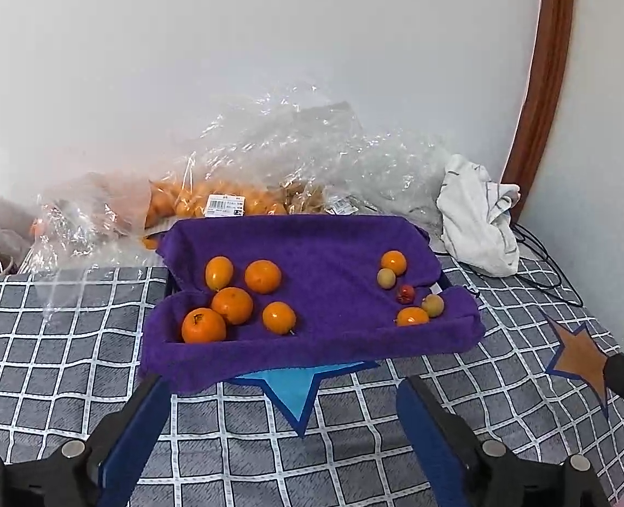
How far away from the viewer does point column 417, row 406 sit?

Point column 417, row 406 sits about 0.093 m away.

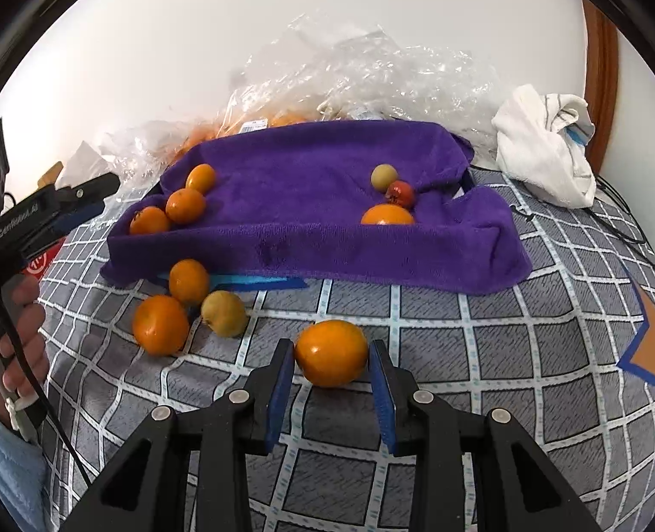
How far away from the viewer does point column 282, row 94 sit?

Point column 282, row 94 sits about 0.365 m away.

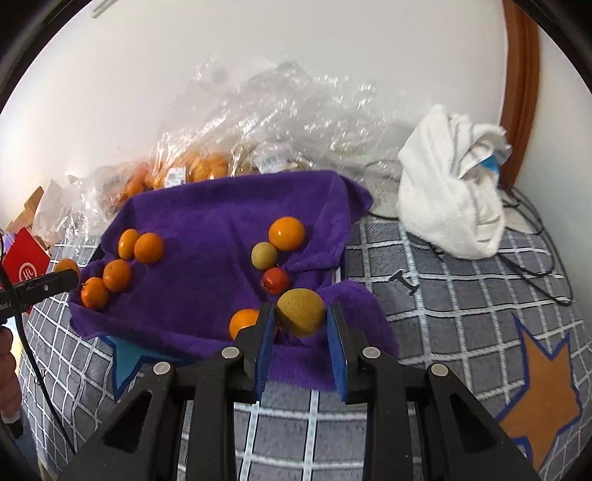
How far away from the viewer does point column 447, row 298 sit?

Point column 447, row 298 sits about 0.173 m away.

